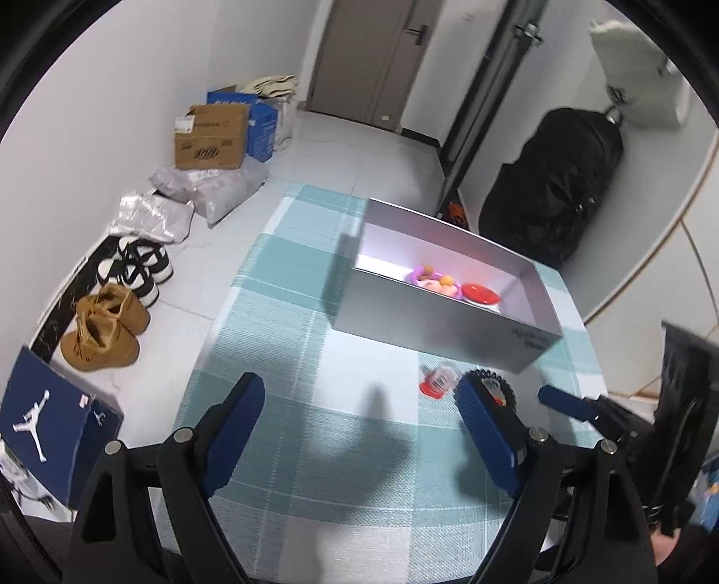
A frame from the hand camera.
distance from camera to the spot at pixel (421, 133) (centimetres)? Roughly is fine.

Close to 204 centimetres.

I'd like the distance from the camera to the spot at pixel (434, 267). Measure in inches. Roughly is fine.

It's roughly 10 inches from the lens.

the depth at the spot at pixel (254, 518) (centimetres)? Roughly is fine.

Somewhere near 11 centimetres.

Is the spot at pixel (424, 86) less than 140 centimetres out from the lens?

no

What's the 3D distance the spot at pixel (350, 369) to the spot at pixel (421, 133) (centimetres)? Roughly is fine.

About 248 centimetres.

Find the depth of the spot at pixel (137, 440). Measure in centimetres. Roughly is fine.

40 centimetres, roughly.

